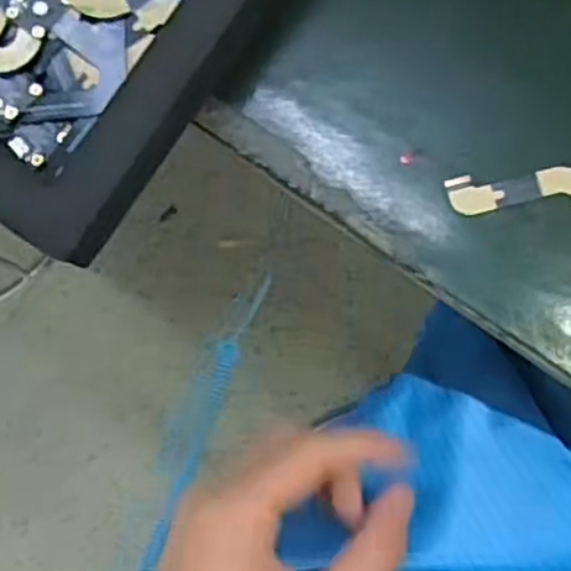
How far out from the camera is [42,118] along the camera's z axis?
305 millimetres

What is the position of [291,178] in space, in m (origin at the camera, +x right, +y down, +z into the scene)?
(0.002, -0.040, 0.306)

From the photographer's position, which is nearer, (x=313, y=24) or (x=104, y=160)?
(x=104, y=160)

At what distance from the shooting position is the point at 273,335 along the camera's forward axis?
3.357 feet

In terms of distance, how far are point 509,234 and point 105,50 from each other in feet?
0.543

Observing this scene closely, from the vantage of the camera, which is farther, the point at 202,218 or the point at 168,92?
the point at 202,218

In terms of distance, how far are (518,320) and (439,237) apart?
41 mm

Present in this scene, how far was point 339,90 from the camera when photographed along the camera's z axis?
0.312 meters

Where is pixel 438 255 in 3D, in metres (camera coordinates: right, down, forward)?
(0.056, -0.011, 0.295)

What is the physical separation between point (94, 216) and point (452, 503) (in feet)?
0.677

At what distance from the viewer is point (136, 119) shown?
0.930 feet

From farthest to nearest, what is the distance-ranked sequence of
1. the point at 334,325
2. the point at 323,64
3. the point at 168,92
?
the point at 334,325
the point at 323,64
the point at 168,92

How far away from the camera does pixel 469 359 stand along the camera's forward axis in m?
0.402

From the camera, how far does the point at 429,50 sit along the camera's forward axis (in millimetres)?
312

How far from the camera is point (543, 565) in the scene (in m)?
0.350

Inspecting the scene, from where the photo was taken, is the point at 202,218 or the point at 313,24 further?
the point at 202,218

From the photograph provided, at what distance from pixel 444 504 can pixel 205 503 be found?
0.118 meters

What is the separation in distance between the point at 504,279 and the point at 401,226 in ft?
0.139

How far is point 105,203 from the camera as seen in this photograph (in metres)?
0.284

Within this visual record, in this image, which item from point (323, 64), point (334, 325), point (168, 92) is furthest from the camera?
point (334, 325)

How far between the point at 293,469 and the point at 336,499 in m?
0.038

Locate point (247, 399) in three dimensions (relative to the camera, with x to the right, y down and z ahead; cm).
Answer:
(-4.7, 14.3, 102.3)

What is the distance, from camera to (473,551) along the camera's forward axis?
357 millimetres
